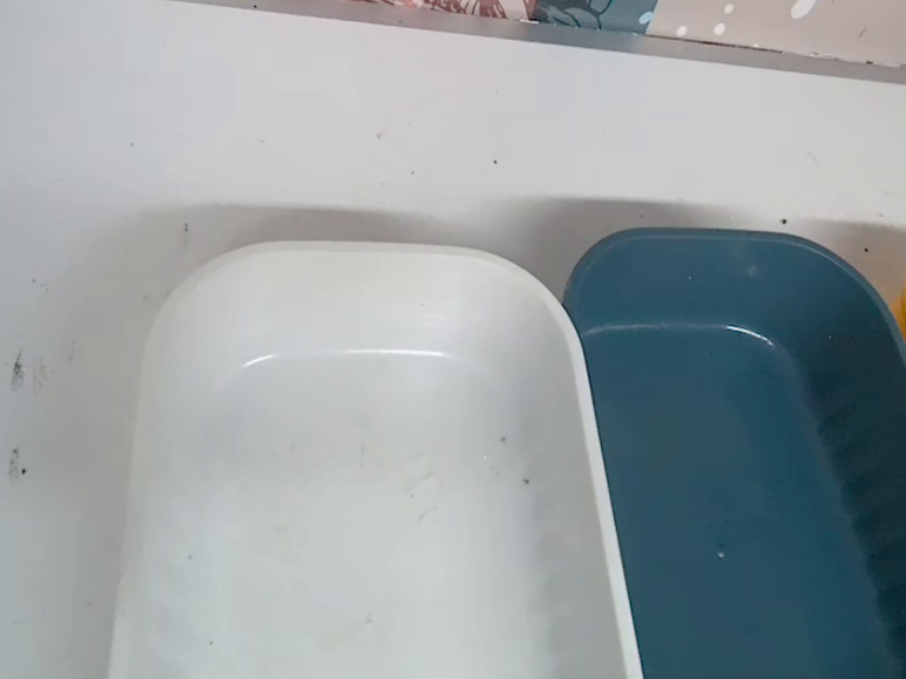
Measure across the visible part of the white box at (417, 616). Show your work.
Real size: about 16.1 cm
Edges: (114, 616), (629, 616)
Size in the image = 629 - 114 = 515 px
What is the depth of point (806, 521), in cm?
37.7
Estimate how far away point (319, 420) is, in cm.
34.1
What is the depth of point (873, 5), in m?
0.59
